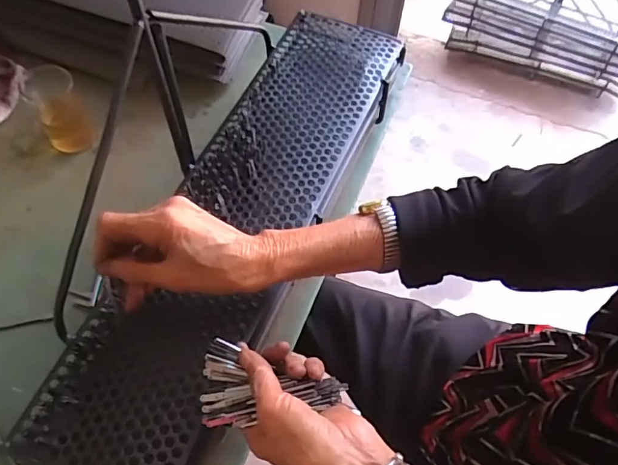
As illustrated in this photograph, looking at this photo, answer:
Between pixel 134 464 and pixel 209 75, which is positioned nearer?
pixel 134 464

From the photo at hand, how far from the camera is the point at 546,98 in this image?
1605mm

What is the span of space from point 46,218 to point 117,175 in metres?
0.097

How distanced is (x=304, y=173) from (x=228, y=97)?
23.2cm

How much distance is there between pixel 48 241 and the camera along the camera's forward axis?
1.769 feet

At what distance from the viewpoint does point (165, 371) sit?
0.392 metres

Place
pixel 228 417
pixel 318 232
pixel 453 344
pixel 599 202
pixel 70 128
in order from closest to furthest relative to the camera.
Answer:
pixel 599 202
pixel 228 417
pixel 318 232
pixel 453 344
pixel 70 128

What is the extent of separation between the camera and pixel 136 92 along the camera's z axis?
665 millimetres

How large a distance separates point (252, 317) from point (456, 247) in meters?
0.191

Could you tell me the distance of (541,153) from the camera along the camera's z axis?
1.578 m

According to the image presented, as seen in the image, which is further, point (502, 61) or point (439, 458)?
point (502, 61)

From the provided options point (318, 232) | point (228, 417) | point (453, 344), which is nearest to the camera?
point (228, 417)

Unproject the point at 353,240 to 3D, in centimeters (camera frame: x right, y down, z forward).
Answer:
(3.8, 0.8, 40.0)

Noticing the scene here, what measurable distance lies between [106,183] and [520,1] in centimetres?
148.3

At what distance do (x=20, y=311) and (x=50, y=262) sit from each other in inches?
2.29

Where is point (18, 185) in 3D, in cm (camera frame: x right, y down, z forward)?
(-34.4, -5.2, 59.7)

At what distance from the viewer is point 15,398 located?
17.66 inches

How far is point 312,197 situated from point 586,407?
0.312 meters

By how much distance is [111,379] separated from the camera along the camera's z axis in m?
0.390

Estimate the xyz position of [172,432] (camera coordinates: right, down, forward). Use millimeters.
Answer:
(-109, 160, 367)

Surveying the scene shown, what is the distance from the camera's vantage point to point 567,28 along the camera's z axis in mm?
1527

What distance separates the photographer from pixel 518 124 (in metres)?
1.540

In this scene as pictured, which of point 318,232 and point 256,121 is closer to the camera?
point 318,232
